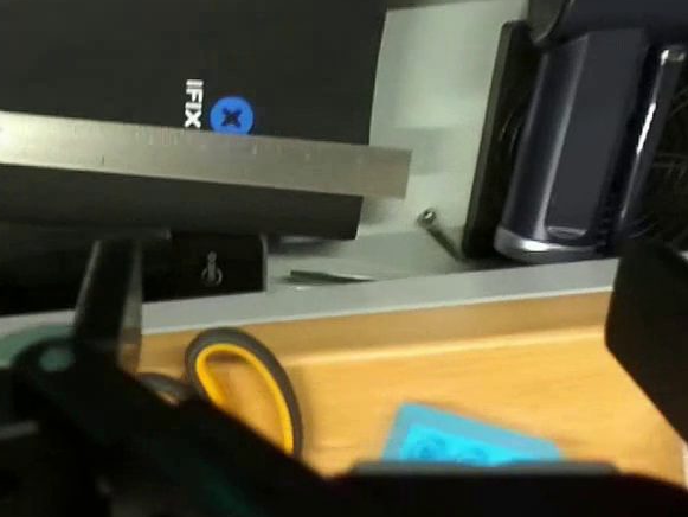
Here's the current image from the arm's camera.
As the crow flies, the black box at (169, 40) to the block at (467, 436) is 9in.
The difference in camera distance, the metal ruler at (101, 145) minus the block at (467, 436), is 3in.
The range from the camera to the black box at (169, 40) is 16in.
